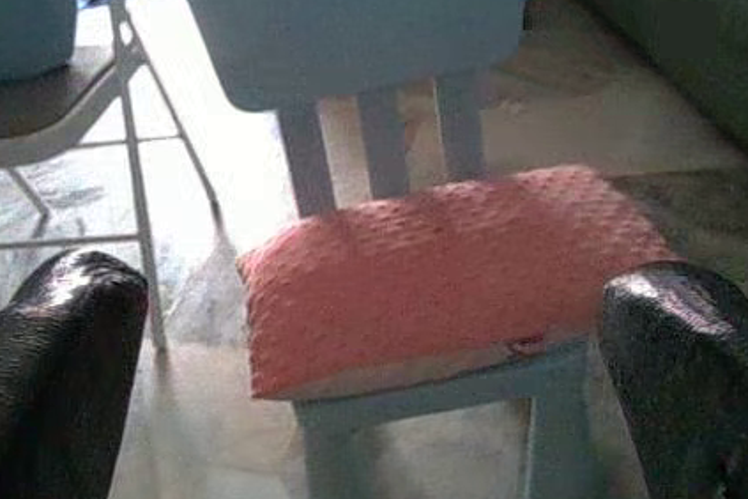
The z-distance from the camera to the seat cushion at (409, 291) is 653 mm.
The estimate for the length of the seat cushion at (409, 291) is 386 mm.
